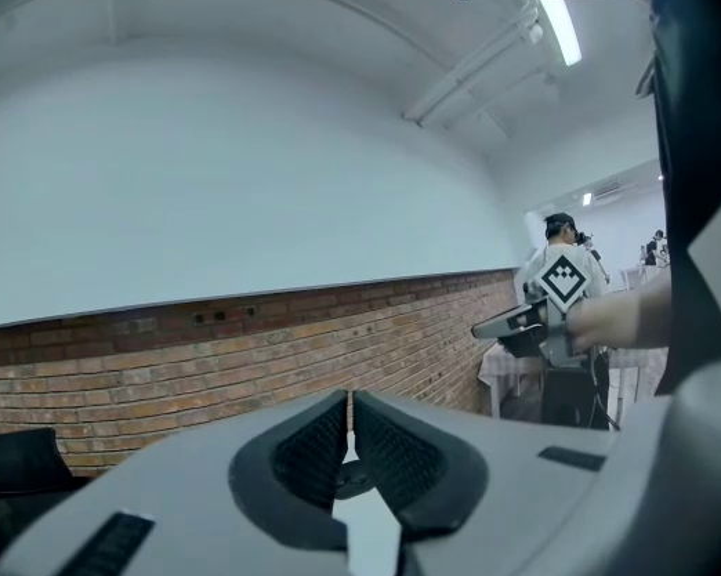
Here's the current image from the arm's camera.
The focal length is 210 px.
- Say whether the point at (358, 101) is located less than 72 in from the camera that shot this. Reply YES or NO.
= YES
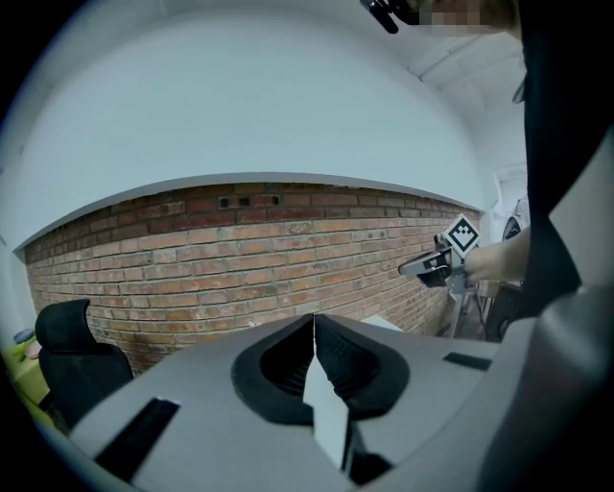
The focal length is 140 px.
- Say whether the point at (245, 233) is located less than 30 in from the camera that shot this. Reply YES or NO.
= YES
